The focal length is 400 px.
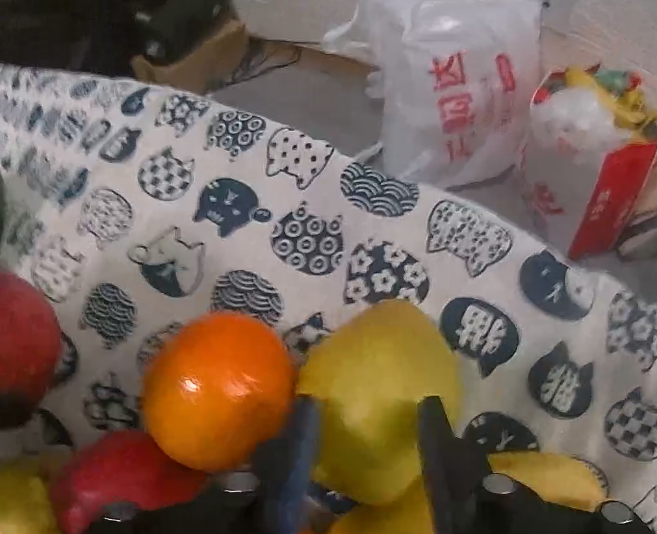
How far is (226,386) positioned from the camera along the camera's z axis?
0.134 m

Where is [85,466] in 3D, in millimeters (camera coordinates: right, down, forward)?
(-101, 76, 125)

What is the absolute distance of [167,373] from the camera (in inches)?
5.40

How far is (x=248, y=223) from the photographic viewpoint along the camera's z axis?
0.711 ft

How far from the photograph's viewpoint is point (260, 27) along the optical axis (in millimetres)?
834

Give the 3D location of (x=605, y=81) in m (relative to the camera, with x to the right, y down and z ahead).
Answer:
(0.367, -0.268, 0.410)

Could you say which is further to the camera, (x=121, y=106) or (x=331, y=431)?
(x=121, y=106)

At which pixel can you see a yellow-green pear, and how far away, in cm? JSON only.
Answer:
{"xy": [383, 395], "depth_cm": 12.1}

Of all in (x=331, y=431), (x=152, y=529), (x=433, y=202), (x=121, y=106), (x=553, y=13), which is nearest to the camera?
(x=152, y=529)

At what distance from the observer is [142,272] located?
0.213m

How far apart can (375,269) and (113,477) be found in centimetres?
14.9

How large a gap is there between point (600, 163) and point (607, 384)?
0.333m

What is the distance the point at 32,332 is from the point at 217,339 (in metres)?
0.084

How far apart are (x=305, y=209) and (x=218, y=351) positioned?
0.322ft

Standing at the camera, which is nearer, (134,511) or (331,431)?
(134,511)

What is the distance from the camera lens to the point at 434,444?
0.290 ft

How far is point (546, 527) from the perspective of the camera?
5.5 cm

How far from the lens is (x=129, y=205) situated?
0.746ft
